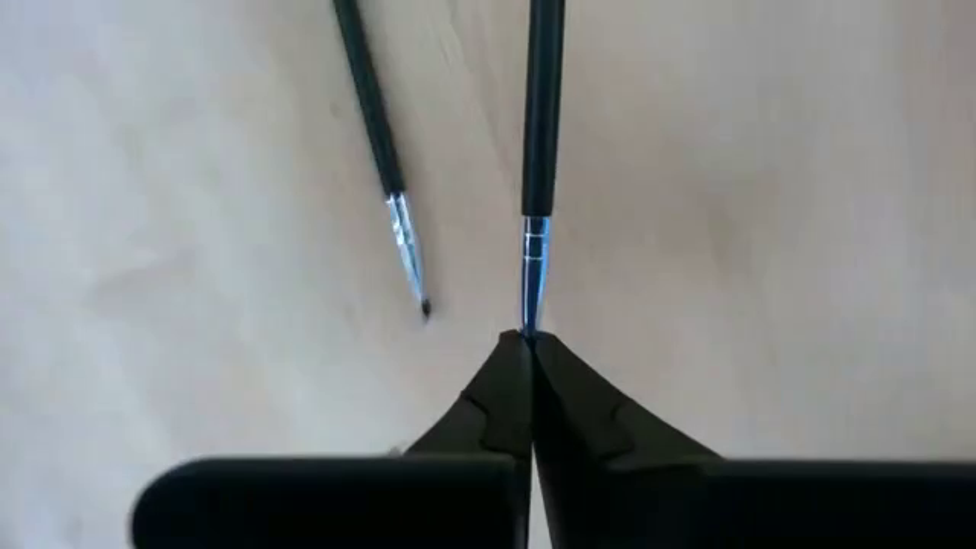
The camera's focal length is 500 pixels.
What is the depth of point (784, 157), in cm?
12.0
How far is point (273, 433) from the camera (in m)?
0.165
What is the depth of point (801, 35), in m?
0.111
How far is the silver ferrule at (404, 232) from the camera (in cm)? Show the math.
True span ≈ 3.1 cm
Endpoints: (394, 194), (423, 300)
Span in the image = √((423 - 394)² + (300 - 194)²) = 110 px
Distance = focal length · true span / span in the image = 500 · 3.1 / 110 = 14.1 cm
